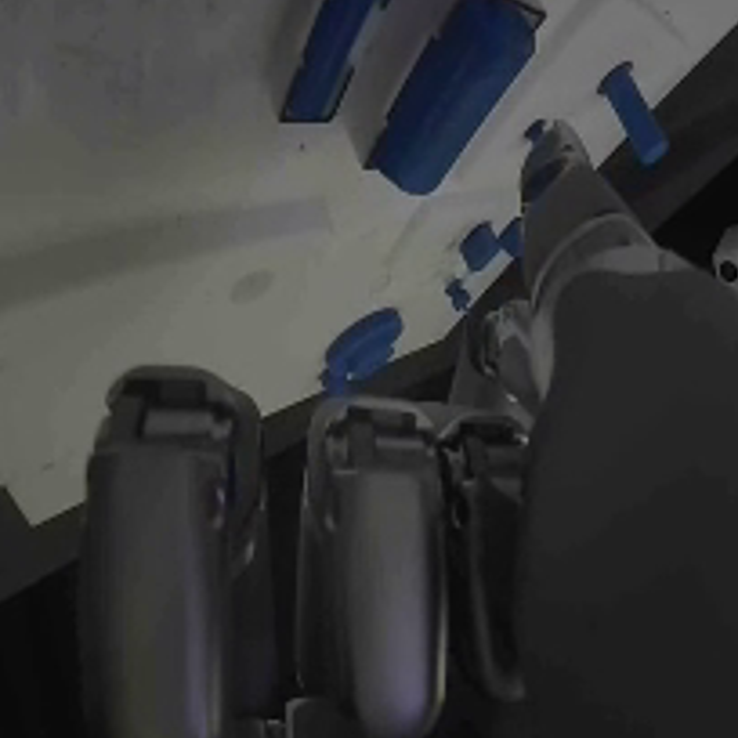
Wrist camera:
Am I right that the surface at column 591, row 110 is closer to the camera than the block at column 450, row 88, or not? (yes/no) no
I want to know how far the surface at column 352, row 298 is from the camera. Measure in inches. 11.8 inches
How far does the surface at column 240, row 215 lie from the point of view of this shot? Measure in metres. 0.180 metres
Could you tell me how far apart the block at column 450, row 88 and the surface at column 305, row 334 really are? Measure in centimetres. 18.7 centimetres
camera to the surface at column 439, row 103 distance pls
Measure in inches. 5.5 inches
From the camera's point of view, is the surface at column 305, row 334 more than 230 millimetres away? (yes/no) yes
